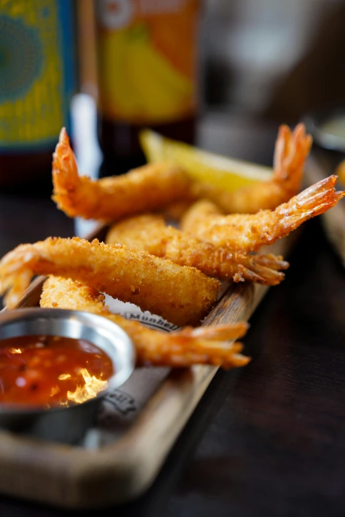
how long the lemon wedge @ [203, 162] is?
A) 2.0 cm
B) 1.0 cm
C) 7.7 cm
D) 4.0 cm
C
How much distance separates the camera from the breaded shrimp @ [149, 338]?
A) 63.2 cm
B) 36.6 cm
B
